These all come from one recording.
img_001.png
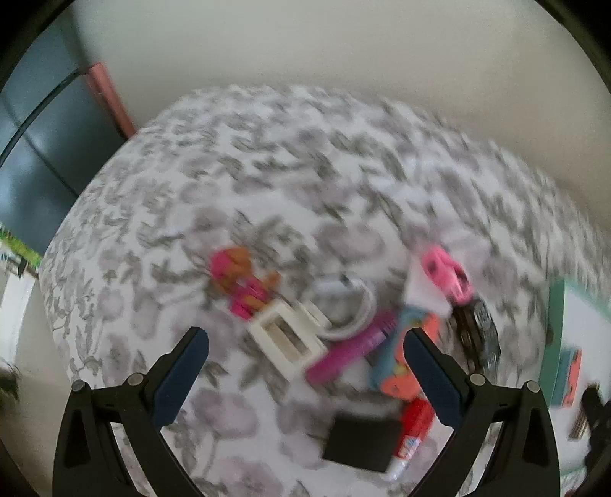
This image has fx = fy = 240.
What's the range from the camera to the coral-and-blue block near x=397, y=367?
The depth is 149 mm.
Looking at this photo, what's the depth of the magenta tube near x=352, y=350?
Close to 160 mm.
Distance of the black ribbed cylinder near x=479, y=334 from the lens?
Estimated at 142 mm.
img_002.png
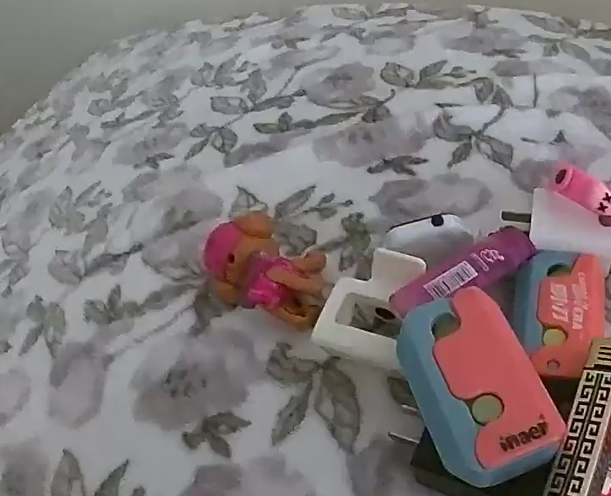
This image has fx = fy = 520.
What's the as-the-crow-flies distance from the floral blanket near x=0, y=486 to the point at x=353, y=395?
Approximately 217 mm.
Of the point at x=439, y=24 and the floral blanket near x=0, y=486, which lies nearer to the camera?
The floral blanket near x=0, y=486 is closer to the camera.
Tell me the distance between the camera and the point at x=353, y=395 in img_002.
Around 220 mm.
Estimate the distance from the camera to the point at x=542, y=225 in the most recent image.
Around 228 mm.
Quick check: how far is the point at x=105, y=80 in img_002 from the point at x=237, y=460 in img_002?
Around 570 mm.
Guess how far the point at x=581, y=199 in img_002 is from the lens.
I'd estimate 211 mm.
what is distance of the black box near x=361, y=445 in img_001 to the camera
It's 121 mm away.
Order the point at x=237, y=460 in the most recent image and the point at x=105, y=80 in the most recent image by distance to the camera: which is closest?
It looks like the point at x=237, y=460 in the most recent image is nearer.
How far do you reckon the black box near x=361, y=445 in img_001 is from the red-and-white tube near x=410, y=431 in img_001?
Roughly 39 mm in a straight line.
